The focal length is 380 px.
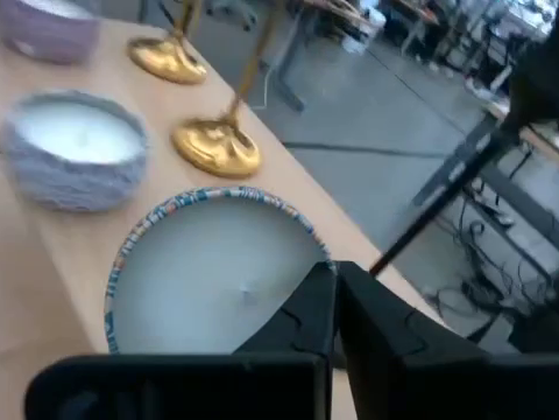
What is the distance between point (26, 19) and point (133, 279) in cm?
22.9

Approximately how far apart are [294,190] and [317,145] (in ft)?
8.126

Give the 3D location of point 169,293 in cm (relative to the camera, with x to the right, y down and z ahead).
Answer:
(-2.9, 2.2, 10.2)

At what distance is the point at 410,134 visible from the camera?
146.12 inches

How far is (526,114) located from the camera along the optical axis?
13.2 centimetres

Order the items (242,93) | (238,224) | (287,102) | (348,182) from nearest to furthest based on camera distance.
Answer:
(238,224) → (242,93) → (348,182) → (287,102)

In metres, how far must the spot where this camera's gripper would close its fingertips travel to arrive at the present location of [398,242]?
0.081

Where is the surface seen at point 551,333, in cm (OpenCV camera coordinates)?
(144.6, 65.3, 191.6)

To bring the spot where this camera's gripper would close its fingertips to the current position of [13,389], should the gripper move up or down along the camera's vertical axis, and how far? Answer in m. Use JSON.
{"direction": "down", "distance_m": 0.097}

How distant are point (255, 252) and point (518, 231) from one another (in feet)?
9.366

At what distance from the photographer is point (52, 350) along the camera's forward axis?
274mm

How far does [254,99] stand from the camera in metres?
2.738

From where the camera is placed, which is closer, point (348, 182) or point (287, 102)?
point (348, 182)

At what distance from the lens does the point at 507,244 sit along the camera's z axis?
8.963ft

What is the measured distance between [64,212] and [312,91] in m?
3.364

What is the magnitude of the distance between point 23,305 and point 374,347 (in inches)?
12.04

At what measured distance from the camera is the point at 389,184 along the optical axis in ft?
9.090

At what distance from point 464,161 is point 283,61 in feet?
4.911

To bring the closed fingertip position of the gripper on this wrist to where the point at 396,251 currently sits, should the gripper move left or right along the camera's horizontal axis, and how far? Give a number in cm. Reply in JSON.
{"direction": "right", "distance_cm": 4.1}

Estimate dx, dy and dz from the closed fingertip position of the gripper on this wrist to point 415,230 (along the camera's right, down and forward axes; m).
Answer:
(0.048, -0.010, 0.064)

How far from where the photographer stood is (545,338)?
76.36 inches

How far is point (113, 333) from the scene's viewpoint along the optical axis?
97 mm

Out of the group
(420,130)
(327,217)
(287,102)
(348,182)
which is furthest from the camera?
(420,130)

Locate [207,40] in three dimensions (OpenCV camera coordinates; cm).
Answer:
(-56.5, -134.2, 300.2)

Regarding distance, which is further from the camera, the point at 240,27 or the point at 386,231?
the point at 240,27

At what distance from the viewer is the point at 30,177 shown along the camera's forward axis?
6.59 inches

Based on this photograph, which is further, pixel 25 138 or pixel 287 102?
pixel 287 102
